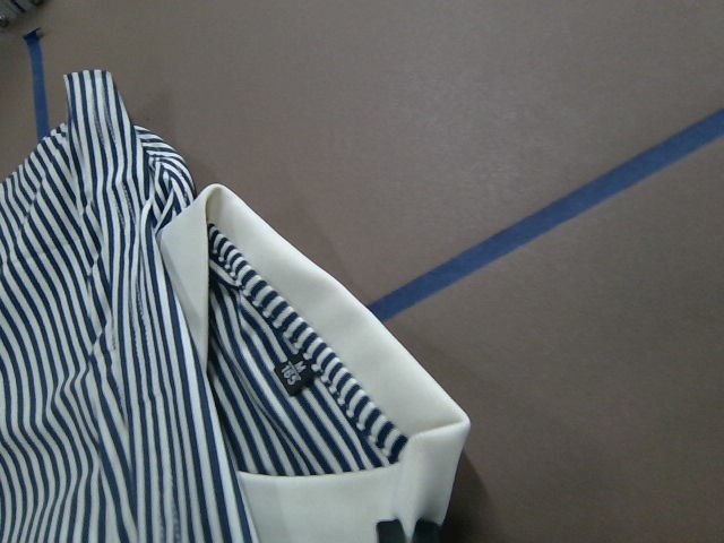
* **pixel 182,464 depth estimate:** 19.3 cm
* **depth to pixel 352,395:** 18.4 cm
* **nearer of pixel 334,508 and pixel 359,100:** pixel 334,508
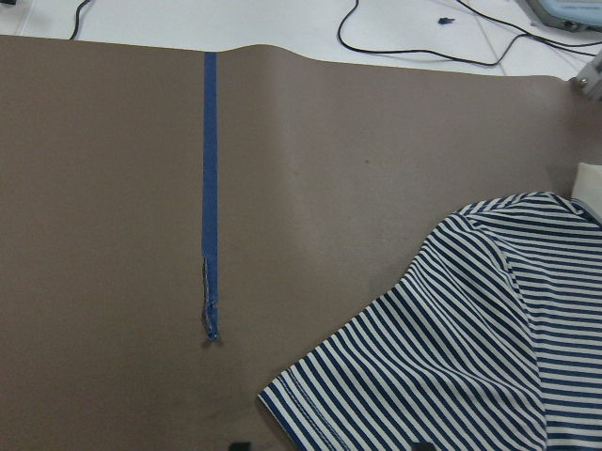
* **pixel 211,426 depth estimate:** 22.7 cm
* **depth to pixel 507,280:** 29.5 cm
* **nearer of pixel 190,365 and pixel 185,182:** pixel 190,365
